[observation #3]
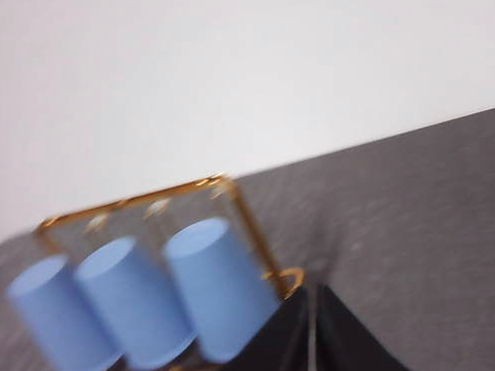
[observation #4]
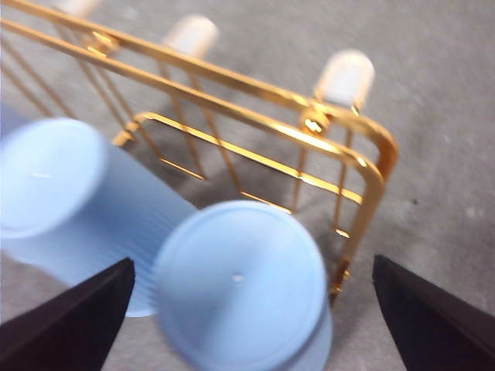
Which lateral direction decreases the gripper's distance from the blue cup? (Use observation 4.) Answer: left
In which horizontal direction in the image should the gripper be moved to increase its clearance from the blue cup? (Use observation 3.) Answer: right
